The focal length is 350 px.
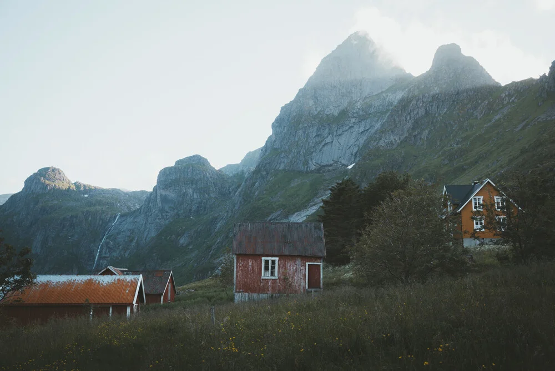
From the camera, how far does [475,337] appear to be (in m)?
7.32

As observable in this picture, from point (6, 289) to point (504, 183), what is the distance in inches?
1185

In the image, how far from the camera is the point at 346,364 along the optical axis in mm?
7266

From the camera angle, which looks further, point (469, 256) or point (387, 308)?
point (469, 256)

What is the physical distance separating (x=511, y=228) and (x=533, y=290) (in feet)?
34.0

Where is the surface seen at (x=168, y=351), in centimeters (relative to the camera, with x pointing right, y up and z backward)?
(-301, -458, -966)

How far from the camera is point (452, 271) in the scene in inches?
714

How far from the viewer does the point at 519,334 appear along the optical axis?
691 cm

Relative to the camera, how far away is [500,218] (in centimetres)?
1948

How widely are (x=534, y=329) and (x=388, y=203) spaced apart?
577 inches

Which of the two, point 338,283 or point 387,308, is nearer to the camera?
point 387,308

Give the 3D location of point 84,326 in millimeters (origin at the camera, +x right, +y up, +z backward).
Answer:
(-8011, -5839, -14484)

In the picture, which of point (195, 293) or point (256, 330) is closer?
point (256, 330)

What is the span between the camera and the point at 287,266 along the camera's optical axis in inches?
1141

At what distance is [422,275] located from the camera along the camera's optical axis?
17.7 meters

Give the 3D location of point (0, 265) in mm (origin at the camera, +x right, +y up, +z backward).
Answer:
(-13499, -3899, -17062)

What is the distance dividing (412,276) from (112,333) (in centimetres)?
1400

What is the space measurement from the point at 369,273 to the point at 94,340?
1305 cm

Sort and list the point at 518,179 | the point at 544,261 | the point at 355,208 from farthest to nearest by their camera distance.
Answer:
the point at 355,208, the point at 518,179, the point at 544,261

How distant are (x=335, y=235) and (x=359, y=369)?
125 feet

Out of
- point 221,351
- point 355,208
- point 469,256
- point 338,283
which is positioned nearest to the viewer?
point 221,351

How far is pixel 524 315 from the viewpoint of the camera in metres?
7.70

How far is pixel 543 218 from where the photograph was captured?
17.6 metres
